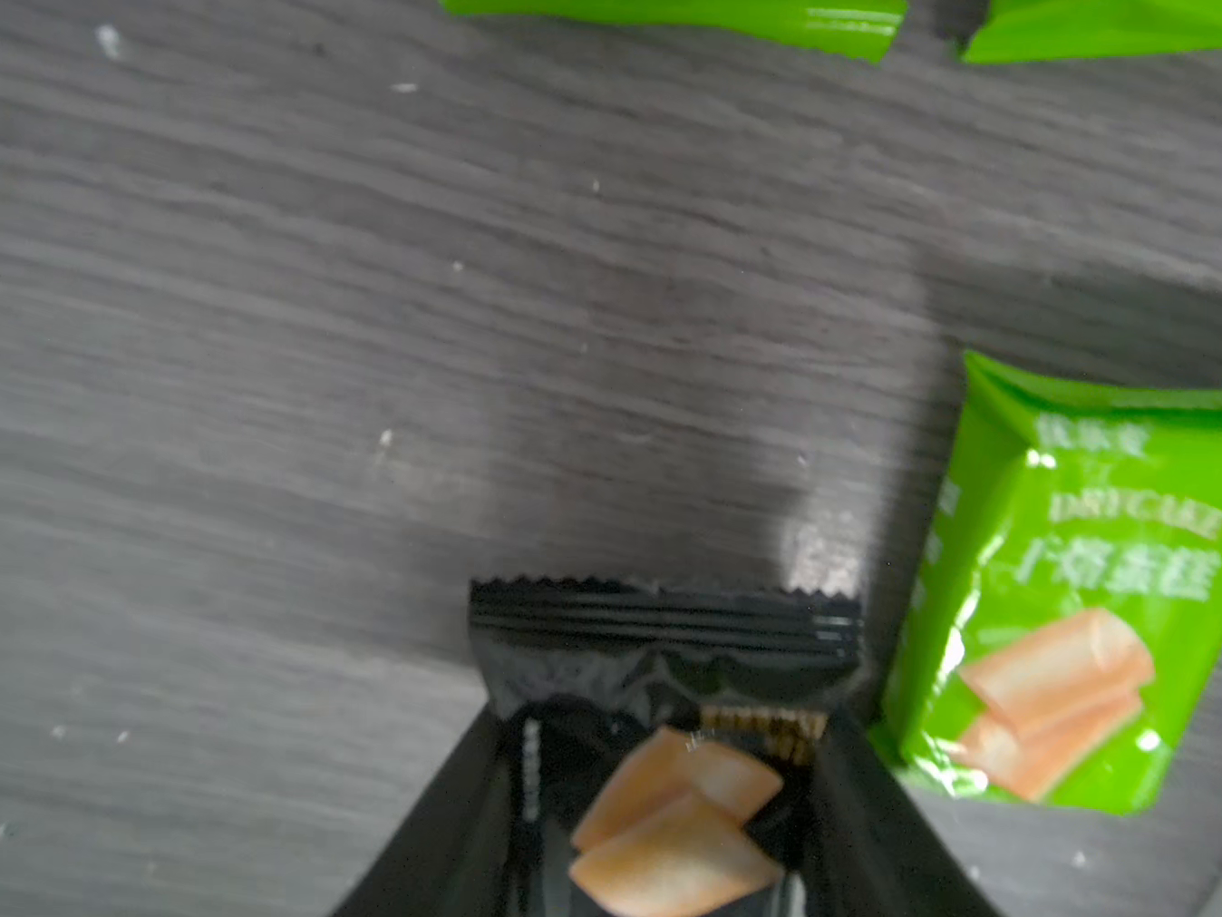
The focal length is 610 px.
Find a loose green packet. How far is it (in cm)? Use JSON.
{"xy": [1083, 613], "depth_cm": 8.9}
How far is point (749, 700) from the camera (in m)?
0.069
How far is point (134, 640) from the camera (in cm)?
10.1
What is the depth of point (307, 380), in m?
0.089
